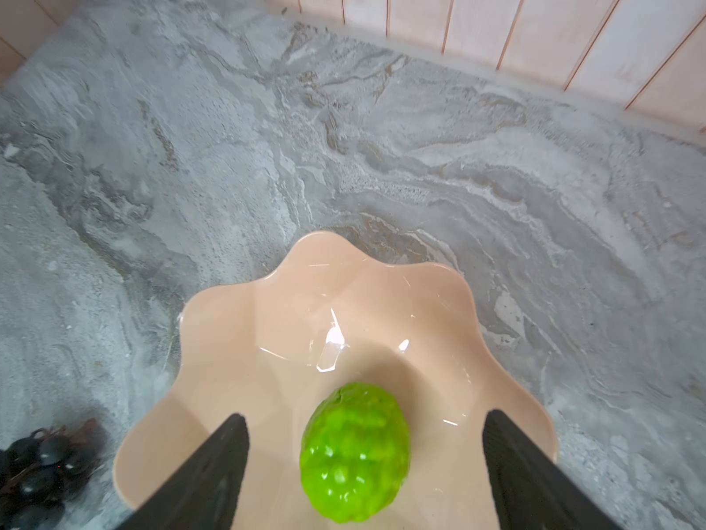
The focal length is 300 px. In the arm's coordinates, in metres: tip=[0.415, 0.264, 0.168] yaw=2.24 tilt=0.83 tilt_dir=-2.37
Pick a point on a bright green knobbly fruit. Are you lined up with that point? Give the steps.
Bright green knobbly fruit: pixel (355, 453)
Spot straight below the gripper: (376, 405)
Error right in the image ≈ -0.010 m
Error up in the image ≈ -0.021 m
Image right, in the arm's axes = (cos(yaw), sin(yaw)) = (cos(2.24), sin(2.24)) = (-0.620, 0.784)
Image up, in the arm's axes = (-sin(yaw), cos(yaw)) = (-0.784, -0.620)
Move = error right * image right + error up * image up = -0.010 * (-0.620, 0.784) + (-0.021) * (-0.784, -0.620) = (0.023, 0.005) m
New position = tip + move = (0.415, 0.264) + (0.023, 0.005) = (0.438, 0.269) m
Distance to move = sqrt(0.023^2 + 0.005^2) = 0.024 m
Lined up (within 0.02 m)? 0.024 >= 0.02, so no
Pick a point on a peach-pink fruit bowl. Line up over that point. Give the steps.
Peach-pink fruit bowl: pixel (242, 350)
Spot straight below the gripper: (376, 405)
Error right in the image ≈ -0.104 m
Error up in the image ≈ 0.035 m
Image right, in the arm's axes = (cos(yaw), sin(yaw)) = (cos(2.24), sin(2.24)) = (-0.620, 0.784)
Image up, in the arm's axes = (-sin(yaw), cos(yaw)) = (-0.784, -0.620)
Move = error right * image right + error up * image up = -0.104 * (-0.620, 0.784) + 0.035 * (-0.784, -0.620) = (0.037, -0.103) m
New position = tip + move = (0.415, 0.264) + (0.037, -0.103) = (0.452, 0.161) m
Distance to move = sqrt(0.037^2 + (-0.103)^2) = 0.109 m
Already lined up (within 0.02 m)? 0.109 >= 0.02, so no
